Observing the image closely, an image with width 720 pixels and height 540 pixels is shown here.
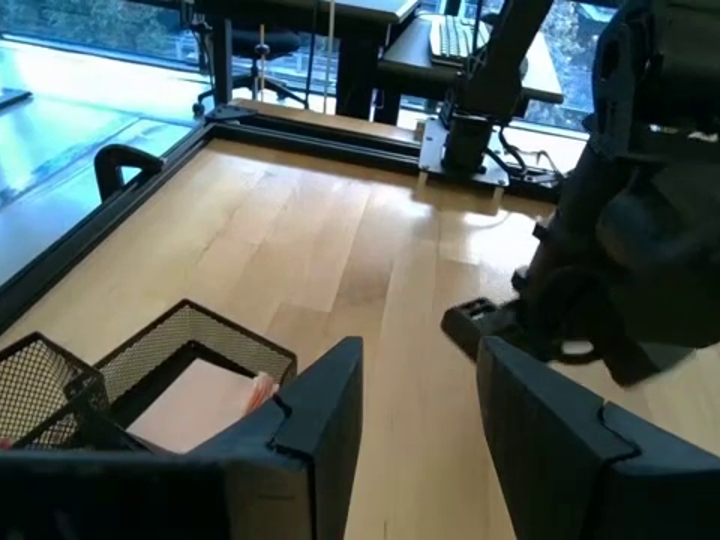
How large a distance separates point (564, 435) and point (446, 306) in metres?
0.405

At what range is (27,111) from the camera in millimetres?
2582

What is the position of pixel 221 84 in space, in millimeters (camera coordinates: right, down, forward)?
(-567, -756, 1989)

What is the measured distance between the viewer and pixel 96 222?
0.486m

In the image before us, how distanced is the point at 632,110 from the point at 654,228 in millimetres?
65

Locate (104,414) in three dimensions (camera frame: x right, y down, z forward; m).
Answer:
(-0.141, 0.080, 0.266)

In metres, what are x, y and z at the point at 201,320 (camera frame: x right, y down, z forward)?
(-0.117, 0.037, 0.359)

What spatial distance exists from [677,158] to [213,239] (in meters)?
0.408

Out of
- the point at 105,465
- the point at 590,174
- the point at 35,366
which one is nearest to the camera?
the point at 105,465

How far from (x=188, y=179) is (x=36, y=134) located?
92.56 inches

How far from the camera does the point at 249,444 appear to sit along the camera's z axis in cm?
6.1

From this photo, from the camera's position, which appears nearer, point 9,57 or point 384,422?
point 384,422

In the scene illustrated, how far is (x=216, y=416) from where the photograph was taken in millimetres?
328

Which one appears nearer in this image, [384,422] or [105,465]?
[105,465]

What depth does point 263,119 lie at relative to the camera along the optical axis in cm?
73.2

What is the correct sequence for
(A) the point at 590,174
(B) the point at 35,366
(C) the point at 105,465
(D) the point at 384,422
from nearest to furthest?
(C) the point at 105,465 → (B) the point at 35,366 → (A) the point at 590,174 → (D) the point at 384,422

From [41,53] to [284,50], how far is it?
1920mm

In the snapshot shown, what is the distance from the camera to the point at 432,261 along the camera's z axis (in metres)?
0.523

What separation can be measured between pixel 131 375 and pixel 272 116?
1.678ft

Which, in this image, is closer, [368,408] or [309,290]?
[368,408]

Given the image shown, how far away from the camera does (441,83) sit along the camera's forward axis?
0.886 meters

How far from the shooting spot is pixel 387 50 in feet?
3.112

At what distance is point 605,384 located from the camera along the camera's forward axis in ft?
1.347
